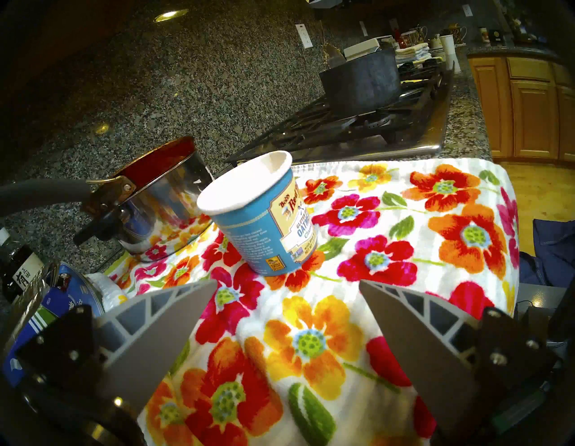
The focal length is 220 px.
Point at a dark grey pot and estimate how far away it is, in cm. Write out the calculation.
Location: (364, 81)
Opposite edges: (354, 58), (372, 111)
Size in the image = √((372 - 354)² + (111 - 58)²) = 56 px
Physical size ≈ 9.5 cm
Depth = focal length · physical size / size in the image = 220 · 9.5 / 56 = 37.3 cm
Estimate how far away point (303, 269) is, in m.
0.183
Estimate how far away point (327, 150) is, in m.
0.376
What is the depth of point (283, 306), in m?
0.159
